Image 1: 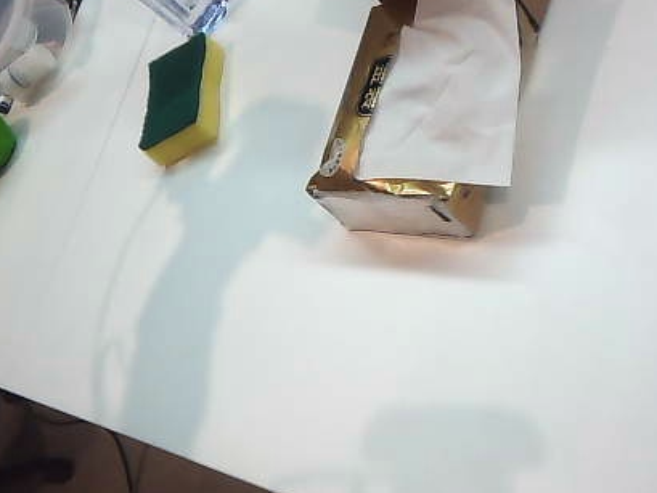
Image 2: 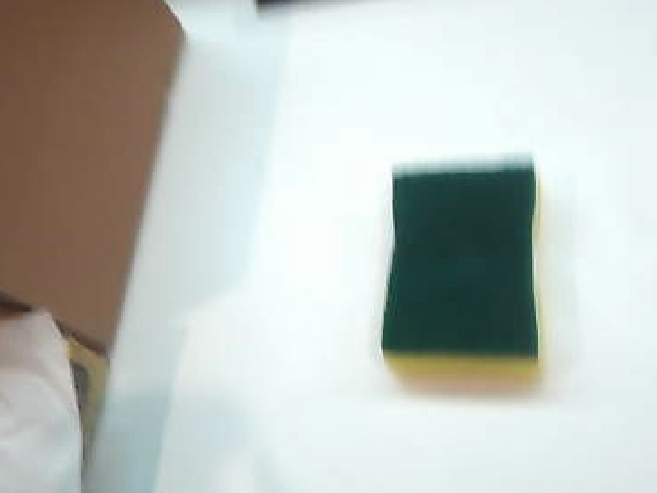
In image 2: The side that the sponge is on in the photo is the right.
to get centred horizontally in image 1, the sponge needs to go right.
